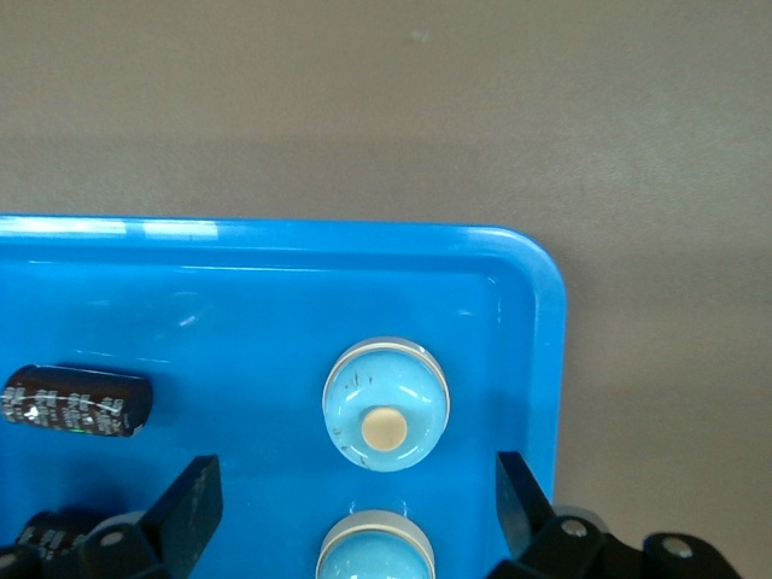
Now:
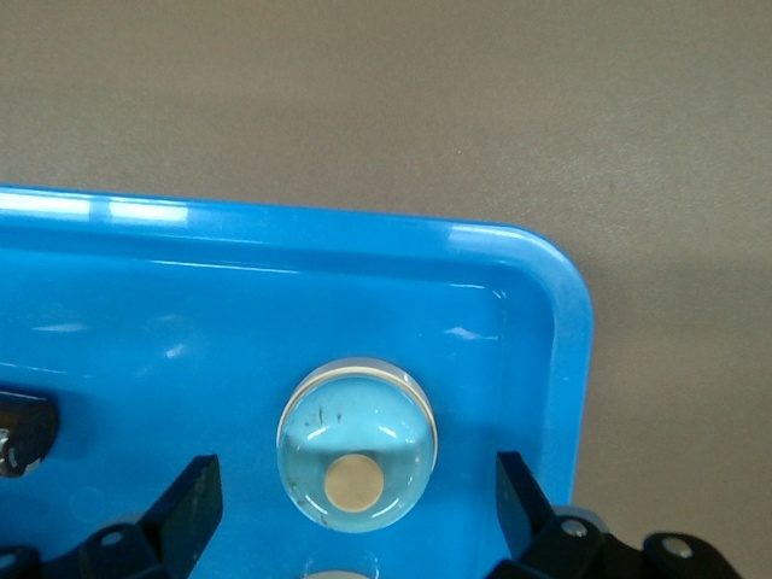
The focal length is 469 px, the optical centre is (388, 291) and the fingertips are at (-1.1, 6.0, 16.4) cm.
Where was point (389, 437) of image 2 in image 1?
[410, 395]
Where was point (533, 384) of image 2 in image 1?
[522, 350]
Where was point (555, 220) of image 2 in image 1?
[537, 218]
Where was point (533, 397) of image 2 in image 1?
[522, 361]
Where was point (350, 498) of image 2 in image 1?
[382, 440]
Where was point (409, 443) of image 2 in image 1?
[426, 400]
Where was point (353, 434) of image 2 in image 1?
[382, 393]
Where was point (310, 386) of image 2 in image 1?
[348, 358]
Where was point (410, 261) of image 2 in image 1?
[420, 257]
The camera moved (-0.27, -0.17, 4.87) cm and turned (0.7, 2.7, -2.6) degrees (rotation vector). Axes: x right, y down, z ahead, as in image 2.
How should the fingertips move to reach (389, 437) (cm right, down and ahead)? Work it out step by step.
In image 1: (410, 395)
Lens distortion: small
Without the rotation = (410, 395) rotated by (-0.7, -2.7, 2.6) degrees = (383, 401)
Shift in y = 401 - 437 = -36 px
Pixels from centre = 401 - 291 = 110 px
Depth = (focal length · move down - pixels from centre · move ahead) / shift = (469 · (-0.17) - 110 · 4.87) / (-36) = (-79.73 - 535.7) / (-36) = -615.43 / (-36) = 17.1 cm
Right of the camera = (x - centre x) · depth / focal length = (389 - 388) · 17.1 / 469 = 0.0 cm
Down from the camera = (y - centre y) · depth / focal length = (437 - 291) · 17.1 / 469 = 5.3 cm
From the fingertips = (right, down, depth) - fingertips = (0.0, 5.3, 17.1) - (-1.1, 6.0, 16.4) = (1.1, -0.7, 0.7) cm
Between the fingers? maybe
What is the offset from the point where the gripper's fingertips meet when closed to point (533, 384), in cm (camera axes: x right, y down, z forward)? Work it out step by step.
In image 1: (522, 350)
Lens distortion: small
Without the rotation = (522, 350) rotated by (-0.7, -2.7, 2.6) degrees = (496, 361)
Shift in x = 496 - 533 = -37 px
Pixels from centre = 496 - 388 = 108 px
Depth = (focal length · move right - pixels from centre · move ahead) / shift = (469 · (-0.27) - 108 · 4.87) / (-37) = (-126.63 - 525.96) / (-37) = -652.59 / (-37) = 17.6 cm
Right of the camera = (x - centre x) · depth / focal length = (533 - 388) · 17.6 / 469 = 5.4 cm
Down from the camera = (y - centre y) · depth / focal length = (384 - 291) · 17.6 / 469 = 3.5 cm
From the fingertips = (right, down, depth) - fingertips = (5.4, 3.5, 17.6) - (-1.1, 6.0, 16.4) = (6.5, -2.5, 1.2) cm
Between the fingers? no
